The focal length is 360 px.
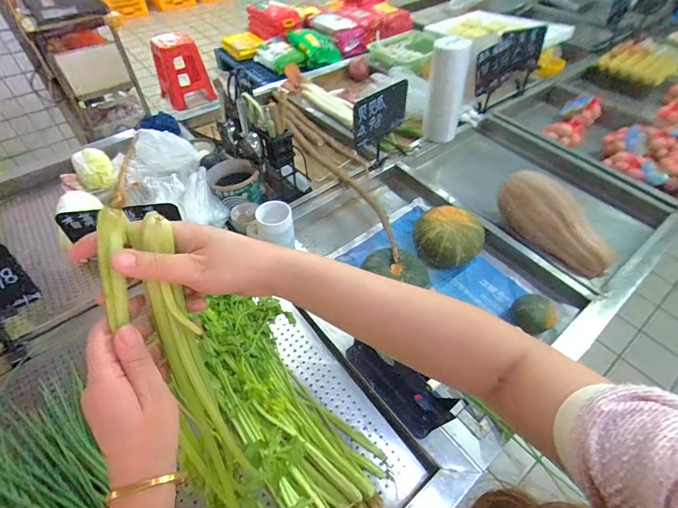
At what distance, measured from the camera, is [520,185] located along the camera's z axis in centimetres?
83.9

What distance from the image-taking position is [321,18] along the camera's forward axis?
201.4 cm

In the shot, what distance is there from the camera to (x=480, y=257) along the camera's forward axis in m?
0.859

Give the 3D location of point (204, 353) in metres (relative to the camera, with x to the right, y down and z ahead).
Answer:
(-0.245, 0.181, 0.653)

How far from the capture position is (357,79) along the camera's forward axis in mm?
1321

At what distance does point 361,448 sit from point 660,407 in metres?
0.510

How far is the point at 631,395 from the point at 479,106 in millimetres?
1020

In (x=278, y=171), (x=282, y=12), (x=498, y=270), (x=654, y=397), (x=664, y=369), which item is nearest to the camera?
(x=654, y=397)

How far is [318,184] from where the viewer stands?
3.471 feet

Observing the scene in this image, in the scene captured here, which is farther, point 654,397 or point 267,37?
point 267,37

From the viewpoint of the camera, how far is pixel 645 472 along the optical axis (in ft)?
0.668

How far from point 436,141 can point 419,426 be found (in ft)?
2.565

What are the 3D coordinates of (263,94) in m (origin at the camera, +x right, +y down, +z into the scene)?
(-0.262, -0.549, 1.236)

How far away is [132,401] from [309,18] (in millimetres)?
2270

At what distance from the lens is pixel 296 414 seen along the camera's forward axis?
2.100 ft

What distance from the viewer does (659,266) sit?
1.205m

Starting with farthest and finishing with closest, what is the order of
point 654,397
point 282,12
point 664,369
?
point 282,12
point 664,369
point 654,397

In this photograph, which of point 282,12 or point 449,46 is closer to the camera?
point 449,46

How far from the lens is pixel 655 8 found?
4.281 ft

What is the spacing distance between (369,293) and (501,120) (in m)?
0.918

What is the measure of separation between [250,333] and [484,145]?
871 millimetres

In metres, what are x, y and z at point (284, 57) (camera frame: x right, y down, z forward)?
(-0.303, -1.101, 2.013)

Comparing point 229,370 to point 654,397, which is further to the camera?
point 229,370
